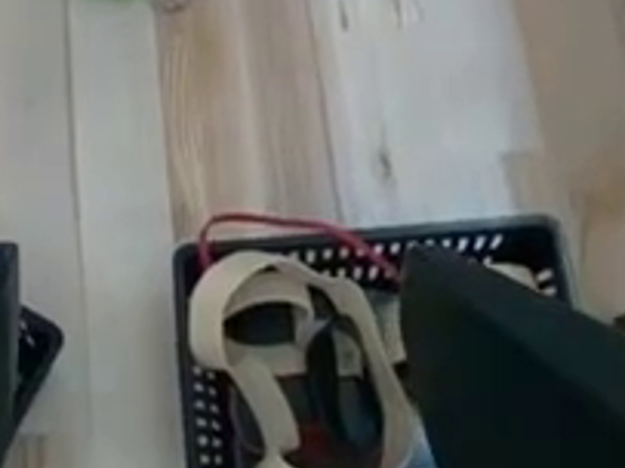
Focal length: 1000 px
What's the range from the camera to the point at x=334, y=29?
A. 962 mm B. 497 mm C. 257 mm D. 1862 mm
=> B.
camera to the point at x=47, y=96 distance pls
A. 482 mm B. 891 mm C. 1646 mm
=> A.
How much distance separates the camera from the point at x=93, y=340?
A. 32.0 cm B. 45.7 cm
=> B.
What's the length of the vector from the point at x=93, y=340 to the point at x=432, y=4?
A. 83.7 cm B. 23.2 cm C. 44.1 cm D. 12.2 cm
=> B.
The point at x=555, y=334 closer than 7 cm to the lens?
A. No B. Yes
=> A.
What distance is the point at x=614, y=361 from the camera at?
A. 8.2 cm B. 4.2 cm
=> A.
